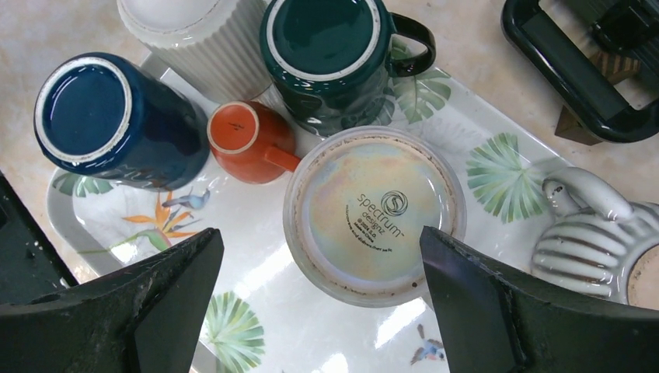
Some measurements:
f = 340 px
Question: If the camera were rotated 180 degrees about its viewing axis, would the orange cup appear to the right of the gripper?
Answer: yes

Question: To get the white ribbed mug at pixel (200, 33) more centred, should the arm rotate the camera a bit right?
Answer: no

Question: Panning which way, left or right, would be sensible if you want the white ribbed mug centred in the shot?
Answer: left

